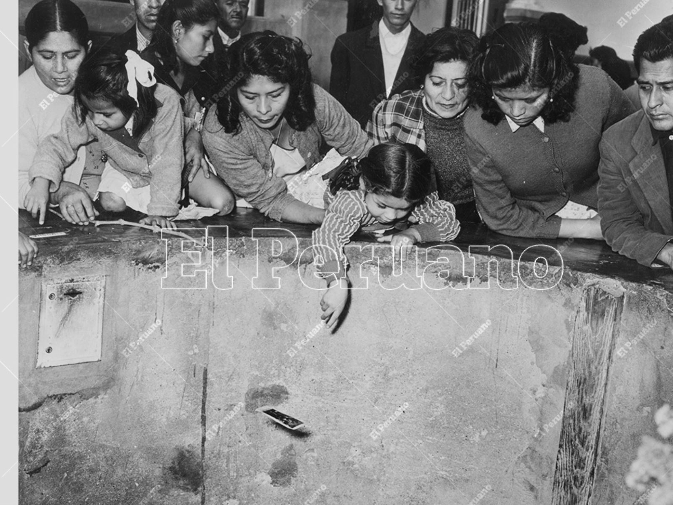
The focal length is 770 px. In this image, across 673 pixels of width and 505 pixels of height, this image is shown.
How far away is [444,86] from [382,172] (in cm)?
43

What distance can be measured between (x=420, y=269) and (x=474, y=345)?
0.37m

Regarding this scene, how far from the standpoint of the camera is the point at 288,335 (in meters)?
3.12

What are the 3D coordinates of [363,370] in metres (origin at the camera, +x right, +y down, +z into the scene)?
(0.11, 0.49, 3.19)

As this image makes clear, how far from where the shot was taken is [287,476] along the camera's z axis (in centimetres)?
335

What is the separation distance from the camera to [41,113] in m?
2.64

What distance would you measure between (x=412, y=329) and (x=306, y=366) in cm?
47

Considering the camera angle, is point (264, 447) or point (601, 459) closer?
point (601, 459)

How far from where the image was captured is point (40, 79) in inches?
103

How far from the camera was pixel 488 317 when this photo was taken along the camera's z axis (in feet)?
9.78

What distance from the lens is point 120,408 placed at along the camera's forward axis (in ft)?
9.74

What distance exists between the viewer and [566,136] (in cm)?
279

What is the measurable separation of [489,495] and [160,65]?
2148 millimetres

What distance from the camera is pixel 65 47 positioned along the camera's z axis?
103 inches

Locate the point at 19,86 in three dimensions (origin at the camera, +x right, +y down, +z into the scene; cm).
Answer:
(-105, -55, 258)

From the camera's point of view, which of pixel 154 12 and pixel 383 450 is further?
pixel 383 450

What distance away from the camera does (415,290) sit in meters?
3.04

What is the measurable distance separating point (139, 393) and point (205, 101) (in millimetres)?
1146

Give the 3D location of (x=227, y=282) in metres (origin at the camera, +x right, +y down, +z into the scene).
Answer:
(-0.42, 0.12, 3.00)

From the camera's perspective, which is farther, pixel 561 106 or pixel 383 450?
pixel 383 450

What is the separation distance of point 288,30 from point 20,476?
1936 mm
